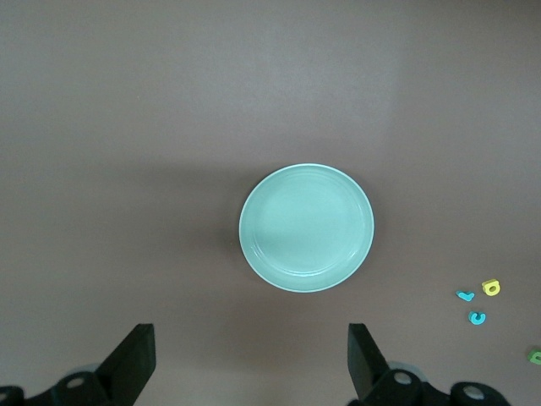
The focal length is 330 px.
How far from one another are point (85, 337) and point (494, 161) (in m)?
0.704

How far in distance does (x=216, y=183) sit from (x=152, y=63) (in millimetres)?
183

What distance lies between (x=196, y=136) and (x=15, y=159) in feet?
0.853

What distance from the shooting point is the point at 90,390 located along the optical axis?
99mm

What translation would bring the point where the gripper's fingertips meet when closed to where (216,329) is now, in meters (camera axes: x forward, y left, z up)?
(0.376, 0.083, -0.141)

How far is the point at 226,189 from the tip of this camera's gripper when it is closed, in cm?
33.6

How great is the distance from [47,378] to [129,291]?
22.4 centimetres

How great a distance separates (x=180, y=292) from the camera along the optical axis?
0.521 m

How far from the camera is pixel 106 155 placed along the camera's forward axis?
465 millimetres

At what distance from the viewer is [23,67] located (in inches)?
17.05

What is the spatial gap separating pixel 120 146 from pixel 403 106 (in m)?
0.406

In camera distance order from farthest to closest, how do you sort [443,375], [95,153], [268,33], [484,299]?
[443,375] > [484,299] > [95,153] > [268,33]

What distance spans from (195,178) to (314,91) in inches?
8.21

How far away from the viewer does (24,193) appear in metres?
0.474

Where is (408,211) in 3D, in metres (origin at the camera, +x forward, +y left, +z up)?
(0.501, -0.208, -0.007)

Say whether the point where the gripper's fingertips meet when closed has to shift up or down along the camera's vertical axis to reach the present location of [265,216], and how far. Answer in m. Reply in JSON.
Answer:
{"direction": "up", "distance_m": 0.048}

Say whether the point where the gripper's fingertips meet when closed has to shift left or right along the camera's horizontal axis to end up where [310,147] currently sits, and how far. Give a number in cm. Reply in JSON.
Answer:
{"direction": "right", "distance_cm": 6.4}

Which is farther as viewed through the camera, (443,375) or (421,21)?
(443,375)

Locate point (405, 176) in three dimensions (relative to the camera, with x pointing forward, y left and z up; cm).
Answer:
(48.8, -19.7, 4.5)

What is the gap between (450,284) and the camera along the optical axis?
0.535 metres

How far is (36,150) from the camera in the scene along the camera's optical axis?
1.508 feet

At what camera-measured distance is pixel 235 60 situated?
440 mm

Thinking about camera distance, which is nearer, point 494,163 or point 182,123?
point 182,123

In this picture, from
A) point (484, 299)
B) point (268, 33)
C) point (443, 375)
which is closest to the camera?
point (268, 33)

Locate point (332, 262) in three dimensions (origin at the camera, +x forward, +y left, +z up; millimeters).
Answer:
(508, -92, -87)

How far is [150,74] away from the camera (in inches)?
17.35

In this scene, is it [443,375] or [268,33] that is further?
[443,375]
